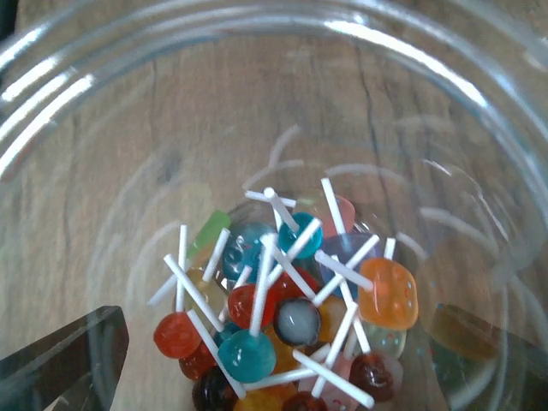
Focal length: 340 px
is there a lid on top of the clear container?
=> No, there is no lid on it.
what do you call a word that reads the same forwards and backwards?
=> A palindrome
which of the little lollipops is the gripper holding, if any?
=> None of them
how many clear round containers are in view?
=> There is one clear round container.
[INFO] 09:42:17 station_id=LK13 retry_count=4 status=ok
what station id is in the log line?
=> LK13
